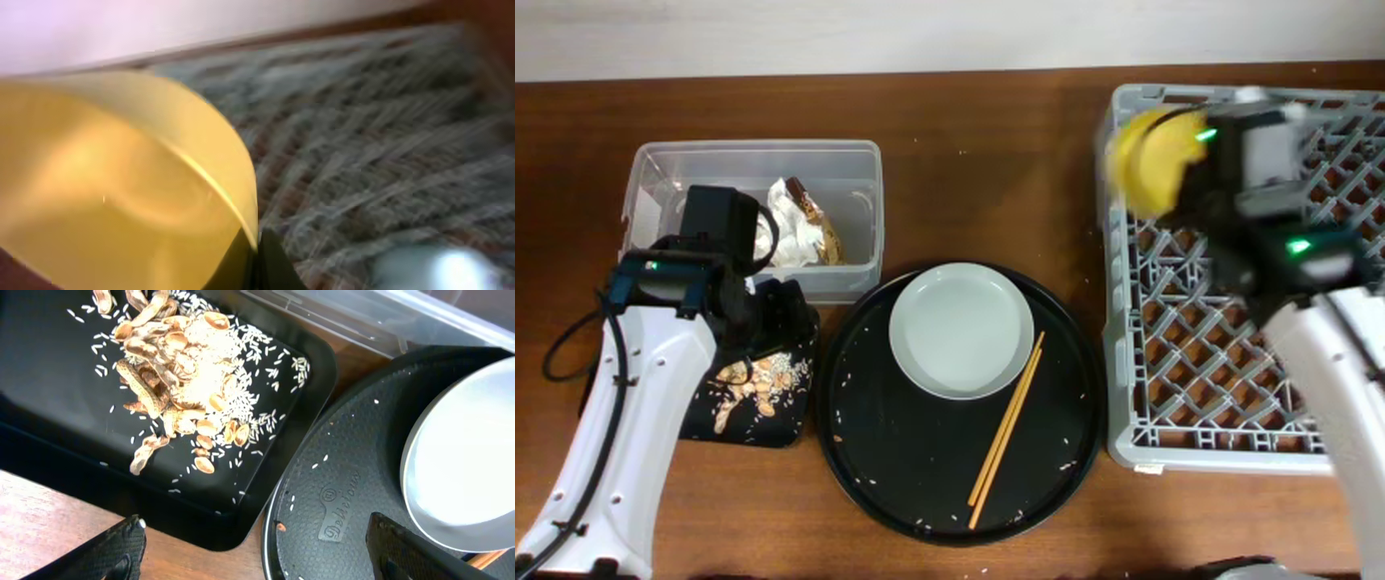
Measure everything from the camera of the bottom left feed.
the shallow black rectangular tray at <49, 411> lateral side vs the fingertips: left
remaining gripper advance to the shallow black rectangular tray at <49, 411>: 130 mm
